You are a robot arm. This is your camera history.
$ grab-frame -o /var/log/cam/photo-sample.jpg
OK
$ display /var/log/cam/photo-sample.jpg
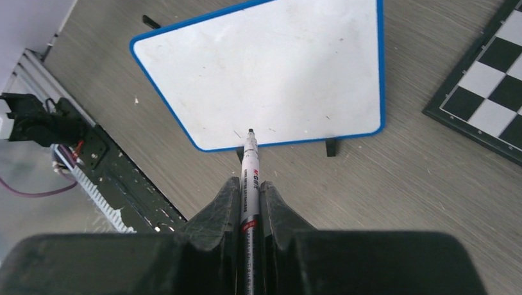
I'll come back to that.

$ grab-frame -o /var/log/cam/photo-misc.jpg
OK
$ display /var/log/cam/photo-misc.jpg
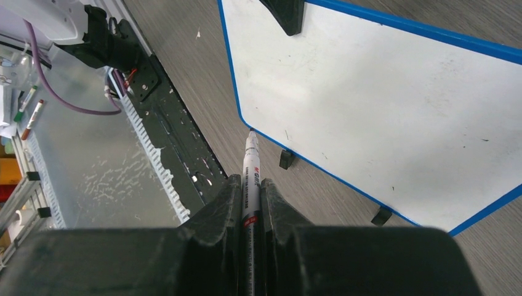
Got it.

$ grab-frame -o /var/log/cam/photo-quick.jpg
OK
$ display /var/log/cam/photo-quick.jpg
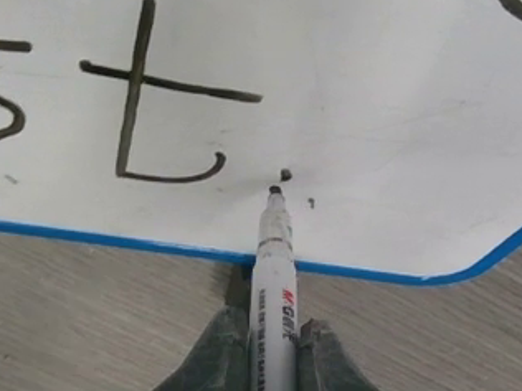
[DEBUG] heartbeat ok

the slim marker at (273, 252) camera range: 16 cm
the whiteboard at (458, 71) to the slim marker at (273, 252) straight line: 6 cm
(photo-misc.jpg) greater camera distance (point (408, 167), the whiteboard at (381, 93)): point (408, 167)
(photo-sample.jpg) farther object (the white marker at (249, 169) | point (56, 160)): point (56, 160)
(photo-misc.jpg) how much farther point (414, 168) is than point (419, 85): 6 cm
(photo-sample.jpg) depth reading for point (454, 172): 37 cm
